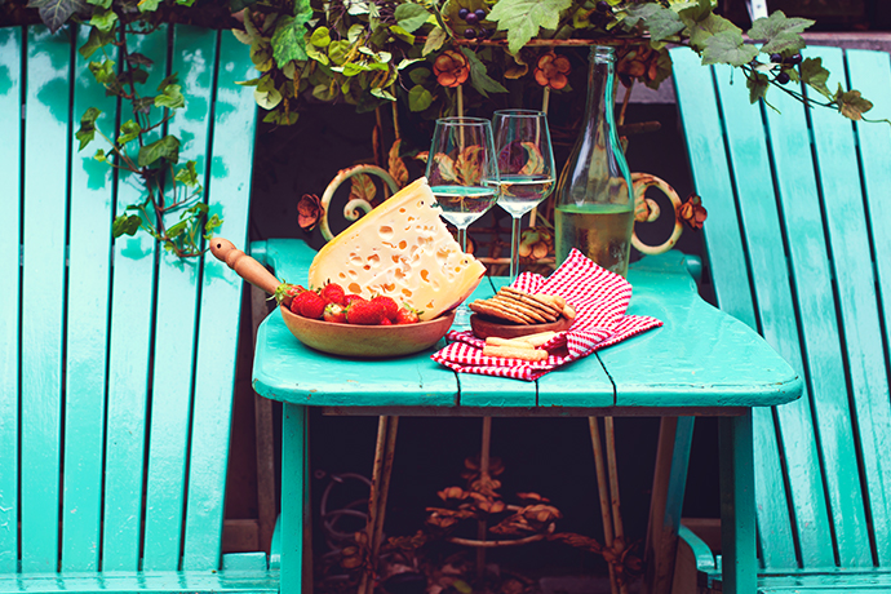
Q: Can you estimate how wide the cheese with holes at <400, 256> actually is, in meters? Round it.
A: 0.19 meters
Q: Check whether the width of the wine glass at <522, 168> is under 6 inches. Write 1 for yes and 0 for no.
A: 1
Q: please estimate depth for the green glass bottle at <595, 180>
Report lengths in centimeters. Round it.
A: 183 centimeters
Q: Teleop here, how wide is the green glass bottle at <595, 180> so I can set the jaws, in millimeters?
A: 97 millimeters
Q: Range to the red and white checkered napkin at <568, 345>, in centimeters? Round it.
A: 151 centimeters
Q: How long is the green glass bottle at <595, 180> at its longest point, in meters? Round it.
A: 0.30 meters
